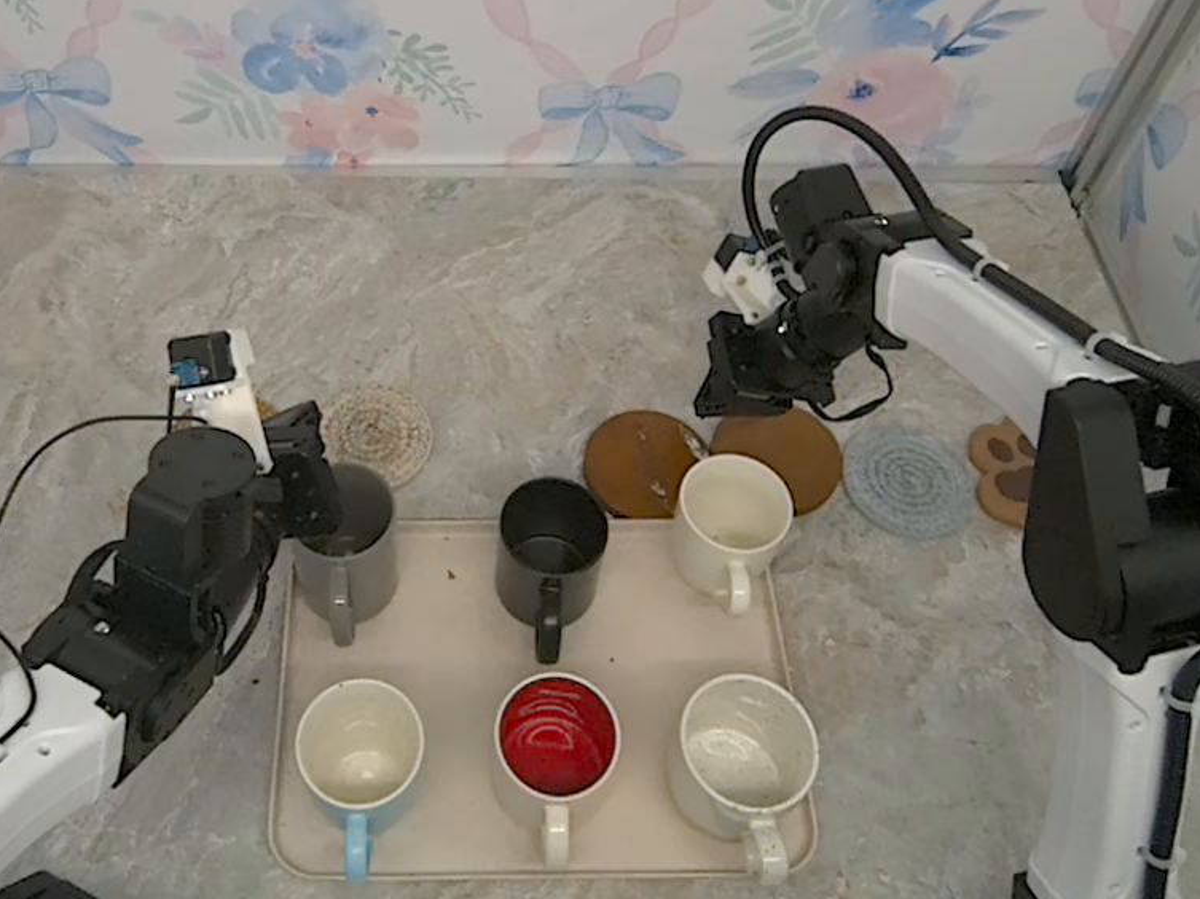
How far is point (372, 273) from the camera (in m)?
1.15
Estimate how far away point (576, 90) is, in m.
1.19
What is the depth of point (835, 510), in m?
0.99
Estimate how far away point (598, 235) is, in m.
1.19
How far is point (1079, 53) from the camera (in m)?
1.15
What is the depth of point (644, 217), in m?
1.20
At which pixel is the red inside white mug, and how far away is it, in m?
(558, 734), 0.854 m
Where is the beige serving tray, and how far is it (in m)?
(650, 638), 0.918 m
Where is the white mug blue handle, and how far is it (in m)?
(359, 746), 0.844 m
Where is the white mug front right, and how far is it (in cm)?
(746, 746), 85.3 cm
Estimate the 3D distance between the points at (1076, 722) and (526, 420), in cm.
51.3
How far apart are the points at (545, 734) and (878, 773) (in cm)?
24.2
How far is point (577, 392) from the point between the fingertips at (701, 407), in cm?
12.3
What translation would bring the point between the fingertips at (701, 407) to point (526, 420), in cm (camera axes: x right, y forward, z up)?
-14.1, 6.0, -1.7
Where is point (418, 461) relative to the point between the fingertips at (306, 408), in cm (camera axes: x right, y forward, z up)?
7.3, 18.1, -6.2
